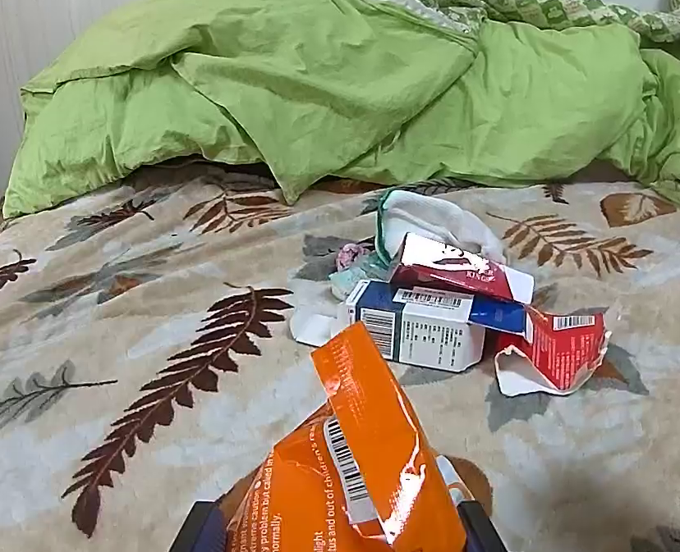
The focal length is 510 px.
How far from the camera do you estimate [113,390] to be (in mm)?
290

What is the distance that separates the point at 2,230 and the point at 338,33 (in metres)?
0.535

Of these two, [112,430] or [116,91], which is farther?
[116,91]

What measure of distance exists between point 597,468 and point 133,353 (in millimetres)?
298

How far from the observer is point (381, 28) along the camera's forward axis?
631 mm

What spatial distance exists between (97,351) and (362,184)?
0.393m

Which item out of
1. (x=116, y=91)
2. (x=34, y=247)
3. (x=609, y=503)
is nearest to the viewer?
(x=609, y=503)

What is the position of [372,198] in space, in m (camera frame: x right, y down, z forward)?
(0.037, -0.089, 0.576)

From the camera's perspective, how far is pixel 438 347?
29.6 centimetres

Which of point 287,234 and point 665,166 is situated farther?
point 665,166

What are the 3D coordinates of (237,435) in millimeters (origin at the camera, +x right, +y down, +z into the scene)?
(-54, 83, 252)

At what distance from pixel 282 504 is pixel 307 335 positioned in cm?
23.1

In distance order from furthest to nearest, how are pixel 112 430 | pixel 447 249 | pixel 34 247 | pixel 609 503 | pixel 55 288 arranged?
pixel 34 247
pixel 55 288
pixel 447 249
pixel 112 430
pixel 609 503

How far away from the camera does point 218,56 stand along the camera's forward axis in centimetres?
58.3

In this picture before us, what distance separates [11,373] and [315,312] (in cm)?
23.5

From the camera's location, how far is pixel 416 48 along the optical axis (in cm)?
63.4

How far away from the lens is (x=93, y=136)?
0.611 meters

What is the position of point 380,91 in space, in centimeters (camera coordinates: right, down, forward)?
(4.9, -23.2, 59.7)

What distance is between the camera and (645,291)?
37.1 cm

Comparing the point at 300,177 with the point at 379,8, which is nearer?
the point at 300,177

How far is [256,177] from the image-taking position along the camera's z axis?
642mm

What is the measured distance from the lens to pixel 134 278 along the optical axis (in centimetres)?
43.0

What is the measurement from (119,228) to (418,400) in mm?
426
